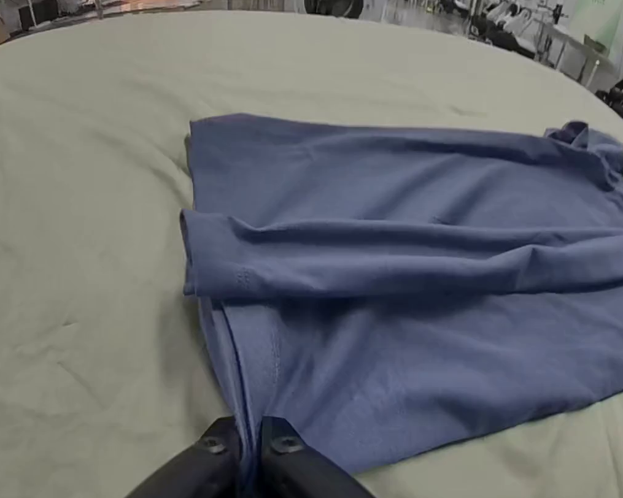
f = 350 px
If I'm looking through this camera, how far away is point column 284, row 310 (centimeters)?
17.5 centimeters
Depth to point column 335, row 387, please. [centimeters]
16.0 centimeters
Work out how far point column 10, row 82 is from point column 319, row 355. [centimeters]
62.9 centimeters
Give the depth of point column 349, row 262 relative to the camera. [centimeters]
18.8 centimeters
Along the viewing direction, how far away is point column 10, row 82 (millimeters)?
380 millimeters
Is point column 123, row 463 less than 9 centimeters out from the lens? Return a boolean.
false
